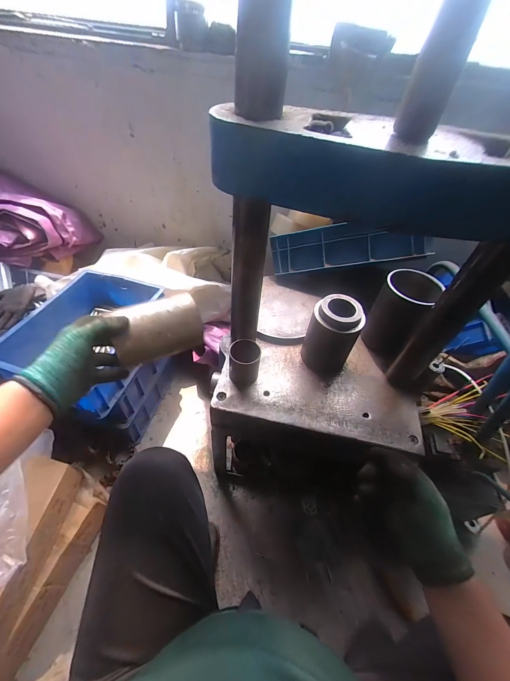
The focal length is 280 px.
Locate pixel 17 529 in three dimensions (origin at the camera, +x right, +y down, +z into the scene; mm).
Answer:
(-460, 367, 553)

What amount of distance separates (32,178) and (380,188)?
1.29 m

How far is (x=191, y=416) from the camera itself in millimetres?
1065

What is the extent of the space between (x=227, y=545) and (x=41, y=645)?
461 mm

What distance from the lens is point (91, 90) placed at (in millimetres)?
893

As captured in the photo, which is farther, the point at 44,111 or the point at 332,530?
the point at 44,111

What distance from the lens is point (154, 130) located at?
0.94 meters

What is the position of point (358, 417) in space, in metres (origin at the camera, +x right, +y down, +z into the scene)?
(0.227, 0.168, 0.621)

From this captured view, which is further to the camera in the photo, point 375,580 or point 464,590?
point 375,580

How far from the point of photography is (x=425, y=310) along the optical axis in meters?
0.57

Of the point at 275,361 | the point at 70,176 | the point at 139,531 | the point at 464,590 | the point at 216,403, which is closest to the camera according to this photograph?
the point at 464,590

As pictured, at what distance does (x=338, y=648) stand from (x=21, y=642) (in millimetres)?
717

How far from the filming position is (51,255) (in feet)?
3.25

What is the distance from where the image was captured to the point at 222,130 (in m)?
0.37

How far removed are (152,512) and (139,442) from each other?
1.897 feet

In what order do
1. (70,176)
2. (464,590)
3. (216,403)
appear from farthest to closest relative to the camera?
1. (70,176)
2. (216,403)
3. (464,590)

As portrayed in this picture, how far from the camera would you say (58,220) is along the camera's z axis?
37.50 inches

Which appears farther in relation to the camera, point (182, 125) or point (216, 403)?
point (182, 125)

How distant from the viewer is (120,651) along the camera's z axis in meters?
0.38

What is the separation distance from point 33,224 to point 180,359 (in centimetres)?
65.5

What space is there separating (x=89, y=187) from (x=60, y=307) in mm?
569

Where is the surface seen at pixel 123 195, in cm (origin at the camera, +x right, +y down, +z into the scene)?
(-51.4, -57.0, 111.6)

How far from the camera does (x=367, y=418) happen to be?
61.9 cm
